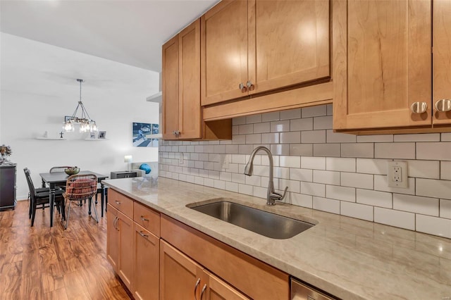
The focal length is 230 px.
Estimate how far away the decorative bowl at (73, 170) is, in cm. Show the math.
Edges: (64, 171), (79, 169)
Physical span ≈ 28.7 cm
Apparent span = √((79 - 64)² + (171 - 169)²) = 15 px
Distance = focal length × physical span / apparent span = 230 × 28.7 / 15 = 440.1 cm
